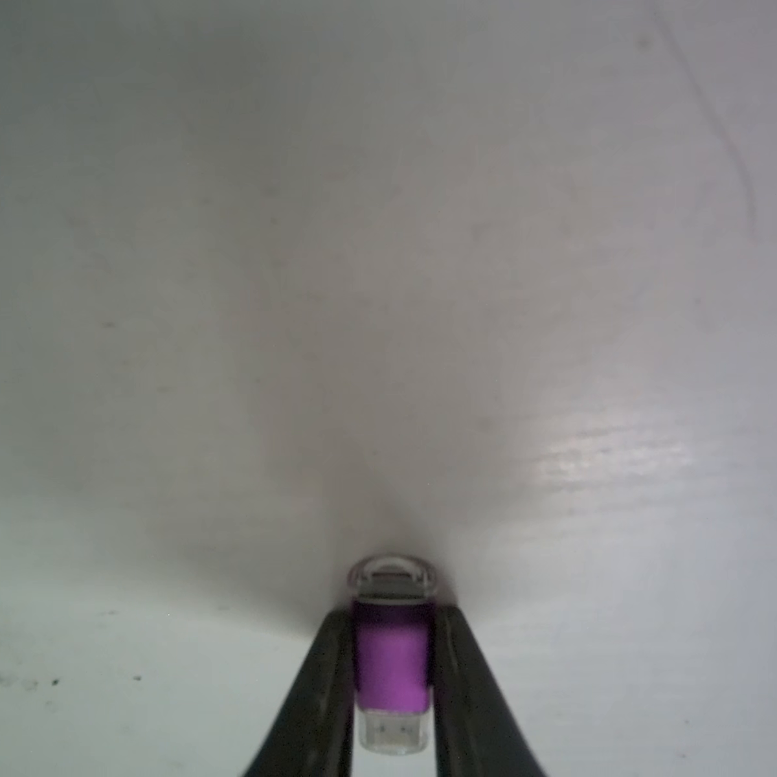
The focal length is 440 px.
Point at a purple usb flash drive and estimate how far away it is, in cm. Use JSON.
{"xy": [390, 581], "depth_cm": 8.1}
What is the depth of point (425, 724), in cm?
8.7
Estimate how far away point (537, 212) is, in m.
0.054
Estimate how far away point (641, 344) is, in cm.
6.1
